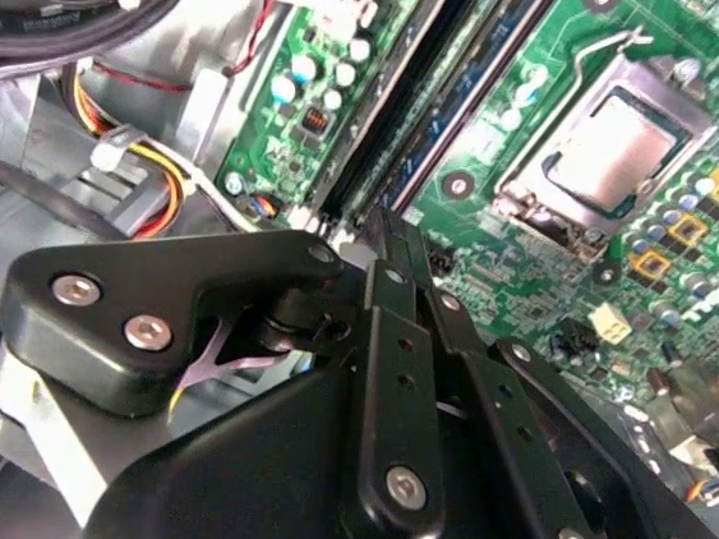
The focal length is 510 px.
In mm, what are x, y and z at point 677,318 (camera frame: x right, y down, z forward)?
(138, 21, 219)

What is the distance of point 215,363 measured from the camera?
103mm

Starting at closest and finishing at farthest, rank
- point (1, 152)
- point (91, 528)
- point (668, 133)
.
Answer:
1. point (91, 528)
2. point (1, 152)
3. point (668, 133)

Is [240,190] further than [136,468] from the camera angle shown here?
Yes

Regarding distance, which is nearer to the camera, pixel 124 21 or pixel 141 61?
pixel 124 21

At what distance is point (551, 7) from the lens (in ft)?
0.521

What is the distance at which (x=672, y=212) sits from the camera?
18.8cm

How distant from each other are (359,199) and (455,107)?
0.048m

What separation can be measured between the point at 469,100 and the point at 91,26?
102mm

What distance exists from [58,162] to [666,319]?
24.4 cm

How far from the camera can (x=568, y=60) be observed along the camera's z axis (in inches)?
6.58

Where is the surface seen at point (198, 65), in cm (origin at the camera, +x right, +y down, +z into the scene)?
(-6.0, -7.6, 18.6)

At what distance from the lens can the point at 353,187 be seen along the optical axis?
0.621ft

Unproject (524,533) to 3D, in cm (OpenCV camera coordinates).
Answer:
(2.2, 3.6, 6.9)

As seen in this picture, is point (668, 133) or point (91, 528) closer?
point (91, 528)

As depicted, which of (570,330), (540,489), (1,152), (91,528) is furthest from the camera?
(570,330)

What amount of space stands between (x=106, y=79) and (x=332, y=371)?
0.163 m

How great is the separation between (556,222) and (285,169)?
0.106 m

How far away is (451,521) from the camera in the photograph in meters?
0.072

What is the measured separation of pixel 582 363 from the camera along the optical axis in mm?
231

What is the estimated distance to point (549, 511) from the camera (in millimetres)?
72

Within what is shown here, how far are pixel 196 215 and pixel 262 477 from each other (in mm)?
168

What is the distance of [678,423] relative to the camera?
0.746 feet
